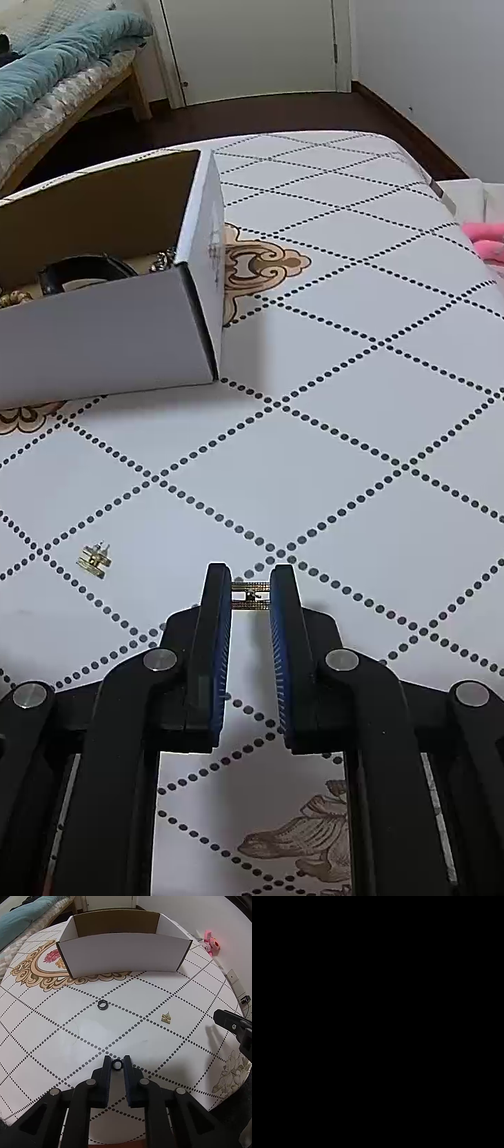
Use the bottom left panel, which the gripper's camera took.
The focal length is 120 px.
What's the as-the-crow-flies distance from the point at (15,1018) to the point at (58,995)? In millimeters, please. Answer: About 91 millimeters.
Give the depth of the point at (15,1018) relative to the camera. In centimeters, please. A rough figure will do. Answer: About 13 centimeters.
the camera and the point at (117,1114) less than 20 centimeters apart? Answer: Yes.
